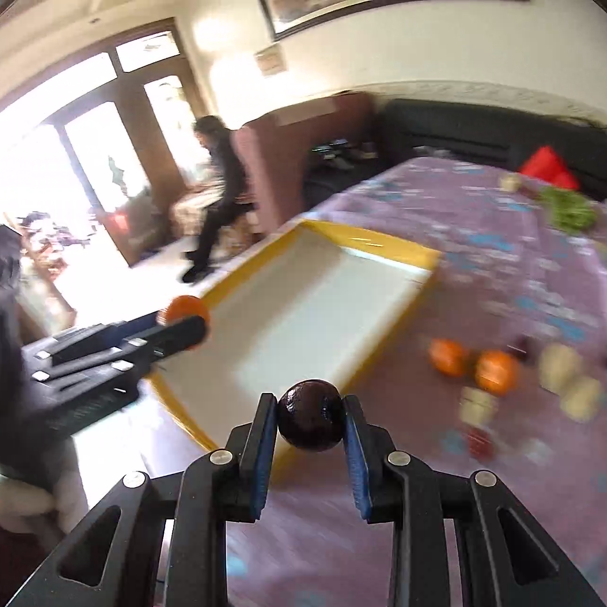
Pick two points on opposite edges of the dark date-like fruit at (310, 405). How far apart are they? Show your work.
True size ≈ 2.8 cm
Opposite edges: (310, 379), (310, 450)
Apparent size = 450 − 379 = 71 px
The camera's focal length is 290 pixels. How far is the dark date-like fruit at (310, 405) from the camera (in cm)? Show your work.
Depth = focal length × true size ÷ apparent size = 290 × 2.8 ÷ 71 = 11.4 cm
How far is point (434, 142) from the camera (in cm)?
120.6
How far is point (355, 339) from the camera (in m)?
0.302
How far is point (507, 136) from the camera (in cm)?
91.1
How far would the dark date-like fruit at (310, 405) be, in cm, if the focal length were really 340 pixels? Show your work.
Depth = focal length × true size ÷ apparent size = 340 × 2.8 ÷ 71 = 13.4 cm
